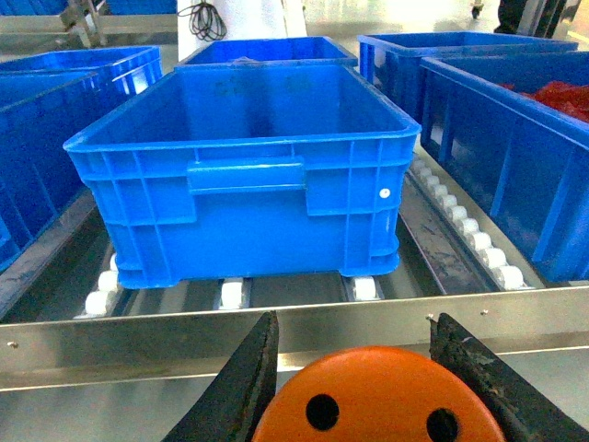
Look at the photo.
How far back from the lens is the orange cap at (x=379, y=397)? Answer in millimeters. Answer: ~64 mm
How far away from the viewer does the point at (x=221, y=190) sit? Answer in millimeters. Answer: ~327 mm
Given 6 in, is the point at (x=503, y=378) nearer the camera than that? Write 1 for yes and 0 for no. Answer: 1
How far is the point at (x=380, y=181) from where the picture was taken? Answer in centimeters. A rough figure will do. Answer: ~35 cm
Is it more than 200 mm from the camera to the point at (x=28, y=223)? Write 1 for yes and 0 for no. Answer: 1
